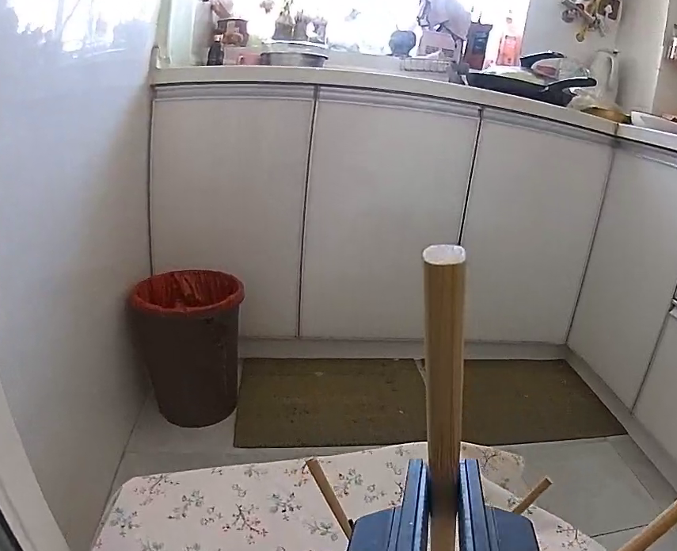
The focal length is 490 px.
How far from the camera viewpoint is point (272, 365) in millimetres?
1320

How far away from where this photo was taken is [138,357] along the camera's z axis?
43.92 inches

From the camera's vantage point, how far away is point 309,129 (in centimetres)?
111.9

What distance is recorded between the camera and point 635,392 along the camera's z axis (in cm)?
101.4

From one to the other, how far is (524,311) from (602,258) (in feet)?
0.905

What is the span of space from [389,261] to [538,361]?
59.2 cm

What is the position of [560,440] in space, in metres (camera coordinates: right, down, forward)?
(0.535, 0.396, 1.049)

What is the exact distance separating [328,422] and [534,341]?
0.682m

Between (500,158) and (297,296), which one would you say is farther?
(297,296)

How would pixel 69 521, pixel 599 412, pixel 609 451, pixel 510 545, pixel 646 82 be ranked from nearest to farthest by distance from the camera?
pixel 510 545
pixel 69 521
pixel 609 451
pixel 599 412
pixel 646 82

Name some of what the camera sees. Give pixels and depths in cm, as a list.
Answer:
- bin [191, 353]: 99.1 cm
- bench [193, 535]: 47.8 cm

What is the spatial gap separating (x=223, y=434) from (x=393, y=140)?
777 millimetres

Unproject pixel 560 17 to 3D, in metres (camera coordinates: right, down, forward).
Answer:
(0.756, -1.010, 1.518)

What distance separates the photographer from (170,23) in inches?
40.23

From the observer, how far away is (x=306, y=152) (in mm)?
1138

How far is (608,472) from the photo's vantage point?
928mm

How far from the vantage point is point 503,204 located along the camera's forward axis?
1208 mm
